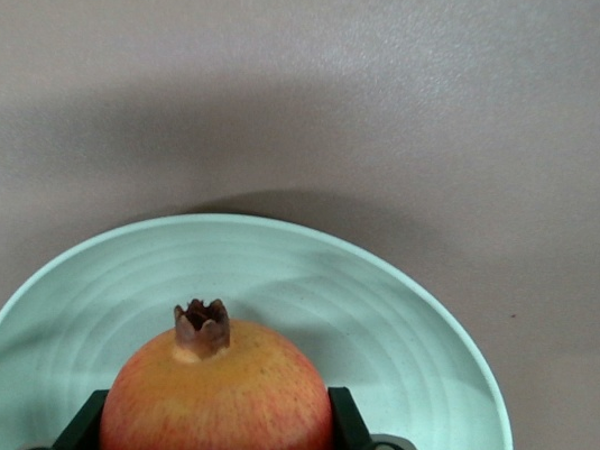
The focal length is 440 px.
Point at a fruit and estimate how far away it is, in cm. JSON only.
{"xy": [217, 420], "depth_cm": 11.0}
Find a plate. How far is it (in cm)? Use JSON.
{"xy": [376, 334], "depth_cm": 17.8}
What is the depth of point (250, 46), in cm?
15.5
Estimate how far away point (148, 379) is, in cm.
12.2
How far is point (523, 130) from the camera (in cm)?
15.4
